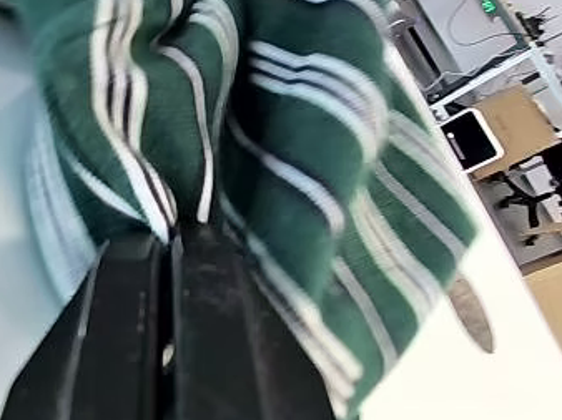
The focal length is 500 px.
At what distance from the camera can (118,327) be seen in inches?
2.53

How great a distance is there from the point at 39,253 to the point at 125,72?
41mm

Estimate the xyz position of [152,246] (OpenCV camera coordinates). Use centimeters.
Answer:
(-2.2, 0.7, 8.7)

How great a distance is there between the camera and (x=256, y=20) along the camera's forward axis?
12.4 centimetres

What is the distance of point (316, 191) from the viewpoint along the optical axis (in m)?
0.108

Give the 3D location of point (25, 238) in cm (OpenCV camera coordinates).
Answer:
(-5.2, 0.6, 9.6)

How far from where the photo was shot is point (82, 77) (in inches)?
3.53

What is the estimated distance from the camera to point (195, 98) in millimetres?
106

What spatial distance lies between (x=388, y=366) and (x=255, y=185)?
0.196 ft

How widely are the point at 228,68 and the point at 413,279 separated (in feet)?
0.249

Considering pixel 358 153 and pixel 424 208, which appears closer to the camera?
pixel 358 153

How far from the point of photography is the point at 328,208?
0.107 meters

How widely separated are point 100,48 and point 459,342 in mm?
234

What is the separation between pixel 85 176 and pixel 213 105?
0.109ft

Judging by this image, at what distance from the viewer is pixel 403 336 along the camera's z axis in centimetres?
13.8

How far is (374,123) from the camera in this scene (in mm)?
111

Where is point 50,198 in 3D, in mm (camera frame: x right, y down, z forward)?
(-45, -2, 93)

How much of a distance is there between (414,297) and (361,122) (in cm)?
5.6

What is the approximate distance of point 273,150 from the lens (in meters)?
0.112

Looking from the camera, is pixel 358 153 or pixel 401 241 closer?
pixel 358 153
